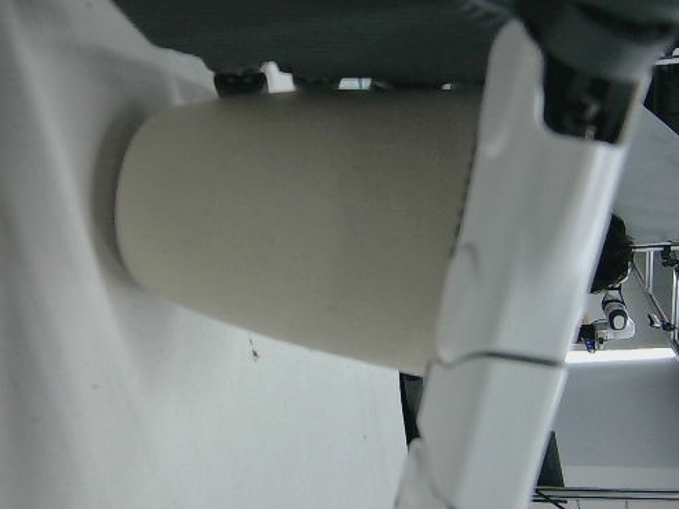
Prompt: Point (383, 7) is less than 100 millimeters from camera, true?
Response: yes

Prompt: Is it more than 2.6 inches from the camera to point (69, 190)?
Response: yes

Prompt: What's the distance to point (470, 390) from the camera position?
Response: It's roughly 8.8 centimeters from the lens.

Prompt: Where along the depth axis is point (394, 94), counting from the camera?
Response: Roughly 12.5 centimeters.

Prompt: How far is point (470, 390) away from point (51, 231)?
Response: Just about 10.5 centimeters.

